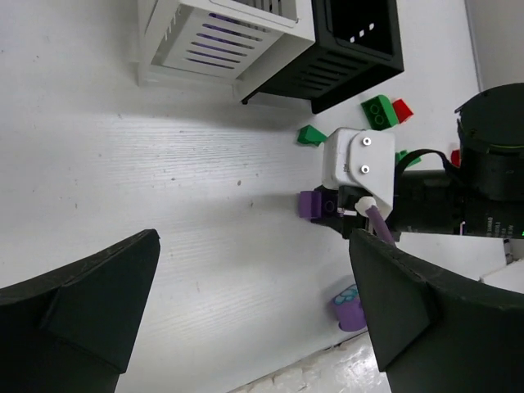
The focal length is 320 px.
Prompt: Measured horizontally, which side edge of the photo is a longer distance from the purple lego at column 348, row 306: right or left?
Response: left

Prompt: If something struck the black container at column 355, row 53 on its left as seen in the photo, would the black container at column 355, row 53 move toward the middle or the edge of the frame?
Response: the edge

